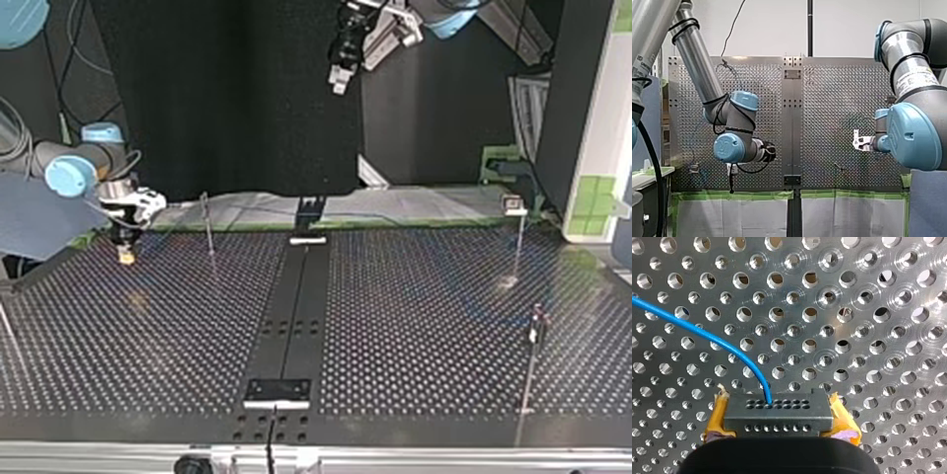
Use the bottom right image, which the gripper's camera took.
Weighing pixel (899, 437) against pixel (820, 418) for camera distance, the nearer is pixel (820, 418).
Measured from the camera, the dark grey block connector near (778, 414) is 12.0 cm away.
Comparing how far pixel (650, 455) and pixel (790, 398) are from the camera, the nearer is pixel (790, 398).
Comparing pixel (843, 262) and pixel (801, 354), the more distant object is pixel (801, 354).
The real-world distance between pixel (790, 398) and the dark grey block connector near (778, 414) is approximately 1.3 cm.
The photo places pixel (647, 275) at a depth of 17.5 cm.
